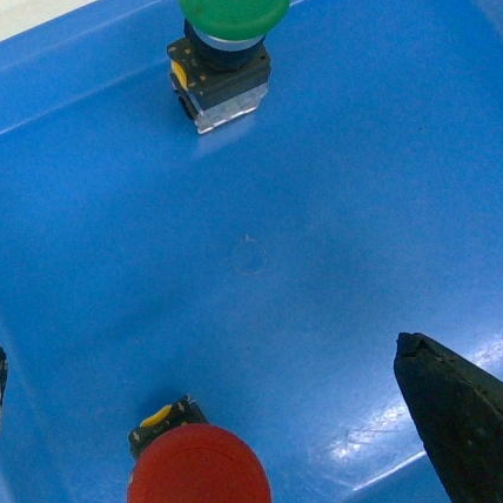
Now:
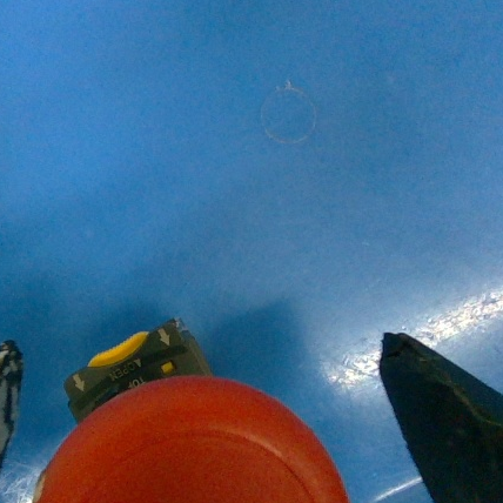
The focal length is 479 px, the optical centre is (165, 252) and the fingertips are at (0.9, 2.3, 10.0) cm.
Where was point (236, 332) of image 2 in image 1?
[228, 407]
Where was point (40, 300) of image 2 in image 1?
[105, 386]
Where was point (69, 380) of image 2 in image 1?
[131, 434]
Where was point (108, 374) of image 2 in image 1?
[152, 430]
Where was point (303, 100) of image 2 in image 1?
[258, 246]
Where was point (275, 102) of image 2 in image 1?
[240, 249]
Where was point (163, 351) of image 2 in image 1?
[181, 415]
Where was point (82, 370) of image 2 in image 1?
[137, 429]
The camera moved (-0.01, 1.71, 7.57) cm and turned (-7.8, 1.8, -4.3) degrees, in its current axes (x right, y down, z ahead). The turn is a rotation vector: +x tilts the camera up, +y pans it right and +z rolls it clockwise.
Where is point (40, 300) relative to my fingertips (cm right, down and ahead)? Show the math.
Match in image 1: (105, 386)
Lens distortion: small
Without the rotation = (105, 386) rotated by (7.8, -1.8, 4.3) degrees = (84, 313)
Disparity in x = 84 − 40 = 44 px
Pixels from centre = 84 − 165 = -81 px
Depth = (focal length × move right − pixels from centre × move ahead) / disparity = (479 × (-0.01) − (-81) × 7.57) / 44 = (-4.79 − (-613.17)) / 44 = 608.38 / 44 = 13.8 cm
Right of the camera = (x − centre x) × depth / focal length = (40 − 165) × 13.8 / 479 = -3.6 cm
Down from the camera = (y − centre y) × depth / focal length = (300 − 252) × 13.8 / 479 = 1.4 cm
Offset = (right, down, depth) − fingertips = (-3.6, 1.4, 13.8) − (0.9, 2.3, 10.0) = (-4.5, -0.9, 3.8) cm
Between the fingers? no
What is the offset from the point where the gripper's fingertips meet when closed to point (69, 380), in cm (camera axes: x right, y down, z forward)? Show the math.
Match in image 1: (131, 434)
Lens distortion: small
Without the rotation = (131, 434) rotated by (7.8, -1.8, 4.3) degrees = (107, 360)
Disparity in x = 107 − 69 = 38 px
Pixels from centre = 107 − 165 = -58 px
Depth = (focal length × move right − pixels from centre × move ahead) / disparity = (479 × (-0.01) − (-58) × 7.57) / 38 = (-4.79 − (-439.06)) / 38 = 434.27 / 38 = 11.4 cm
Right of the camera = (x − centre x) × depth / focal length = (69 − 165) × 11.4 / 479 = -2.3 cm
Down from the camera = (y − centre y) × depth / focal length = (380 − 252) × 11.4 / 479 = 3.0 cm
Offset = (right, down, depth) − fingertips = (-2.3, 3.0, 11.4) − (0.9, 2.3, 10.0) = (-3.2, 0.7, 1.4) cm
Between the fingers? maybe
